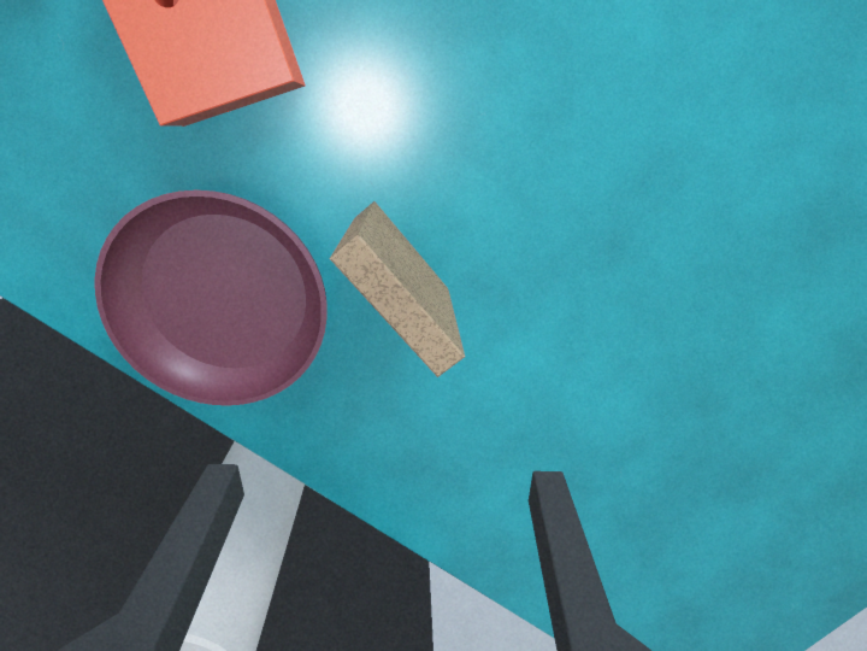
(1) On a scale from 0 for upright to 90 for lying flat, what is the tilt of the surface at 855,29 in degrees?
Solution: 90
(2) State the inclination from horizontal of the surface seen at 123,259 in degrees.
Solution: 55
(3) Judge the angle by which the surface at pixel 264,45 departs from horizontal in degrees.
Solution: 0
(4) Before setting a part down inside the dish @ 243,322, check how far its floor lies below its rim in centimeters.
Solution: 2
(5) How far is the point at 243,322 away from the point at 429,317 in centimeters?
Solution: 14
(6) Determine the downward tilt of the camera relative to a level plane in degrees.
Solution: 69
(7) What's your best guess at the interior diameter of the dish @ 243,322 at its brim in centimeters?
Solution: 11
